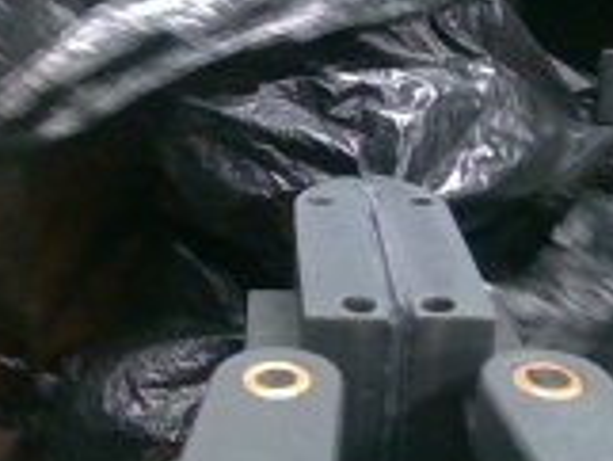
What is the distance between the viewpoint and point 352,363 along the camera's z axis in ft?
0.26

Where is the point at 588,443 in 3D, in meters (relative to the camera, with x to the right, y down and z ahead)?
(0.022, 0.016, 0.065)

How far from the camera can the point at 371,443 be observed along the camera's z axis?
0.08m

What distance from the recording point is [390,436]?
0.273 feet

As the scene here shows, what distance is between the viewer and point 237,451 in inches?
2.47

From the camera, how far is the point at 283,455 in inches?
2.46

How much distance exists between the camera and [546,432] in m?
0.07

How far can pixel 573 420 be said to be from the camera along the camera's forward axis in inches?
2.67

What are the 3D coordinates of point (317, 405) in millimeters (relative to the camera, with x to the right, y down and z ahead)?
(1, 14, 68)

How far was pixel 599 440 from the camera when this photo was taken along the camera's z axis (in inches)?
2.58

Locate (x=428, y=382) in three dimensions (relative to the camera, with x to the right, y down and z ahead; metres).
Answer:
(0.012, 0.015, 0.081)

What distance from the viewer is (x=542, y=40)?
52.18 inches
